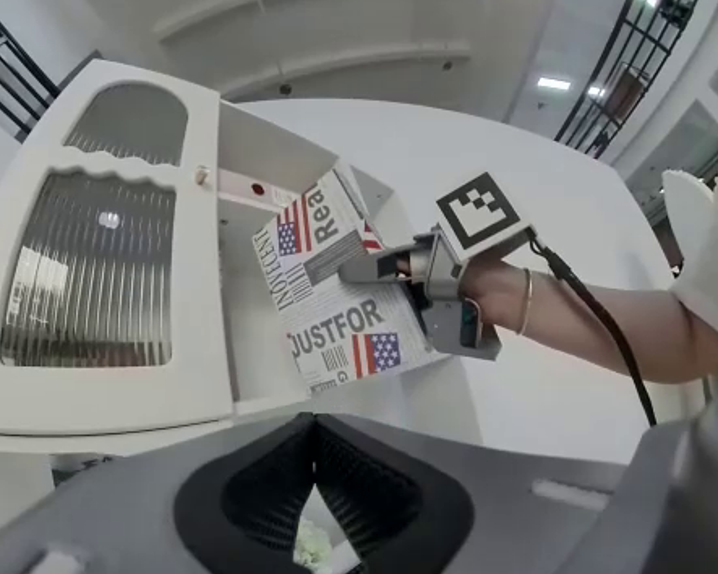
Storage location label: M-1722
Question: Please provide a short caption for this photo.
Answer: A person uses a hand-held gripper to hold a newspaper-print item at an open white cabinet.

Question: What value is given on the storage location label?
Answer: The storage location label gives the value M-1722.

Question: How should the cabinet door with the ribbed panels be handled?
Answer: It should be opened and closed gently by its knob, without pressing on the ribbed panels.

Question: Which object lies further away from the lens, the book at [329, 292] or the point at [248, 119]?
Answer: The point at [248, 119].

Question: How far away from the viewer does the point at [310, 287] sit?
Answer: 0.33 m.

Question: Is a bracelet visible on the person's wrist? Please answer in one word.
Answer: Yes

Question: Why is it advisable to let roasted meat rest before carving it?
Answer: Resting allows the juices to redistribute, so that the meat remains moist when it is carved.

